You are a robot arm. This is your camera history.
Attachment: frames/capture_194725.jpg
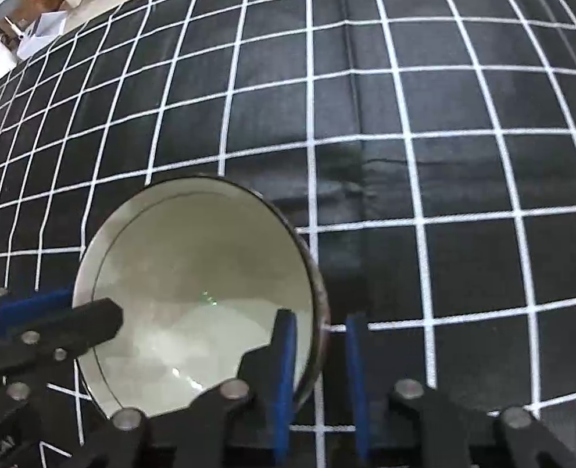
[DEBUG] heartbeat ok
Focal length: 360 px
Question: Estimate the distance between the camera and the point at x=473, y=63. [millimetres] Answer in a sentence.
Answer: By my estimate, the point at x=473, y=63 is 177 millimetres from the camera.

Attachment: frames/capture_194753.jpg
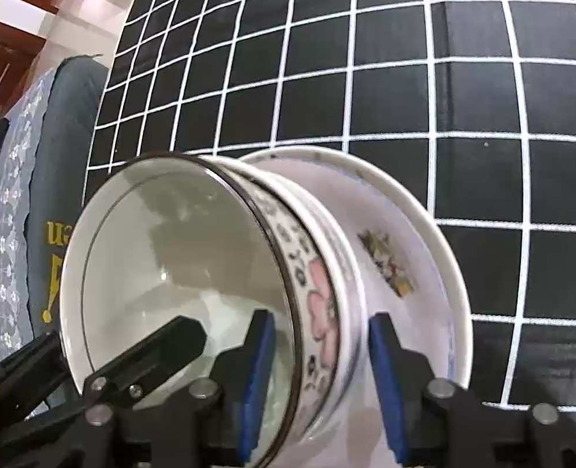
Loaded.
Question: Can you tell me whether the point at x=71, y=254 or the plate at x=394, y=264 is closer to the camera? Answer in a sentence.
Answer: Between the point at x=71, y=254 and the plate at x=394, y=264, the lens is nearest to the point at x=71, y=254.

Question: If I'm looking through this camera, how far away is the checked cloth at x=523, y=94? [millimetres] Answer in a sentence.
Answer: Seen from the camera, the checked cloth at x=523, y=94 lies at a depth of 148 millimetres.

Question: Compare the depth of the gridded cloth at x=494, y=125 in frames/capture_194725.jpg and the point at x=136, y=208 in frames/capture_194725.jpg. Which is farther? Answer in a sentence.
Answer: Of the pair the gridded cloth at x=494, y=125 in frames/capture_194725.jpg and the point at x=136, y=208 in frames/capture_194725.jpg, the one farther out is the gridded cloth at x=494, y=125 in frames/capture_194725.jpg.

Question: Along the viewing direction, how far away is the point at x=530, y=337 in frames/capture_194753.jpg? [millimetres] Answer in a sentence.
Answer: The point at x=530, y=337 in frames/capture_194753.jpg has a depth from the camera of 139 millimetres.

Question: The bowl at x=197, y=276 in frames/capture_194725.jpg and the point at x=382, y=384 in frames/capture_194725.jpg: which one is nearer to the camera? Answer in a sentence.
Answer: Of the bowl at x=197, y=276 in frames/capture_194725.jpg and the point at x=382, y=384 in frames/capture_194725.jpg, the camera is closer to the point at x=382, y=384 in frames/capture_194725.jpg.

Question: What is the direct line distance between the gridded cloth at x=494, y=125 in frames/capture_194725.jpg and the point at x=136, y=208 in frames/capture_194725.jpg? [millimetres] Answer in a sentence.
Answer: Measured point to point, the gridded cloth at x=494, y=125 in frames/capture_194725.jpg and the point at x=136, y=208 in frames/capture_194725.jpg are 183 millimetres apart.

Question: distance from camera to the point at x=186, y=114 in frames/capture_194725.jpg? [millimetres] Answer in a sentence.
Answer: The picture puts the point at x=186, y=114 in frames/capture_194725.jpg at a depth of 217 millimetres.

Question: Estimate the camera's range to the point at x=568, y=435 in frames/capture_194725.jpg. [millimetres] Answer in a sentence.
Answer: The estimated depth of the point at x=568, y=435 in frames/capture_194725.jpg from the camera is 111 millimetres.

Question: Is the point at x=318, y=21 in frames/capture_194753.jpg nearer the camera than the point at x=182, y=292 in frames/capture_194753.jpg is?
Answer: nope

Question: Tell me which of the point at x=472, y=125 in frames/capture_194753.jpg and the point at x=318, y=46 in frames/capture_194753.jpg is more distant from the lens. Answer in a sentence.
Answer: Checking the point at x=472, y=125 in frames/capture_194753.jpg against the point at x=318, y=46 in frames/capture_194753.jpg, the farther from the camera turns out to be the point at x=318, y=46 in frames/capture_194753.jpg.

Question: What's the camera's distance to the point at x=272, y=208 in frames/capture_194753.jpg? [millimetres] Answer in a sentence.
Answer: The picture puts the point at x=272, y=208 in frames/capture_194753.jpg at a depth of 96 millimetres.

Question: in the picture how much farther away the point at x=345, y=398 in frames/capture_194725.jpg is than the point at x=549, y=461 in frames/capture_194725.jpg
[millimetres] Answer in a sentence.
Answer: From the viewpoint, the point at x=345, y=398 in frames/capture_194725.jpg is farther than the point at x=549, y=461 in frames/capture_194725.jpg by approximately 101 millimetres.

